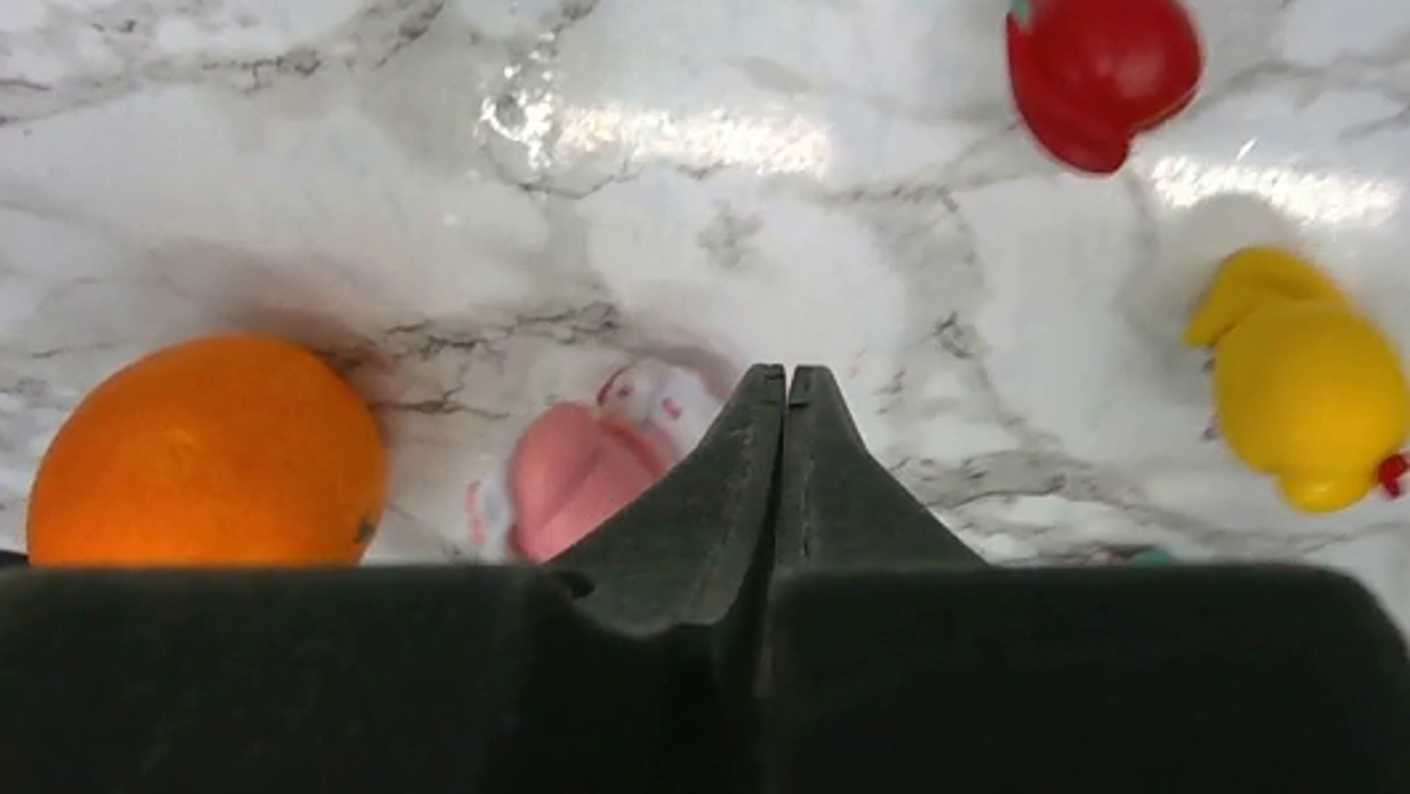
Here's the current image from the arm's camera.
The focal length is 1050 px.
length estimate for the yellow toy at column 1313, row 386 (centimeters): 5.9
required jaw opening for the yellow toy at column 1313, row 386 (centimeters): 3.7
depth at the orange ball at column 227, row 452 (centimeters): 22.9
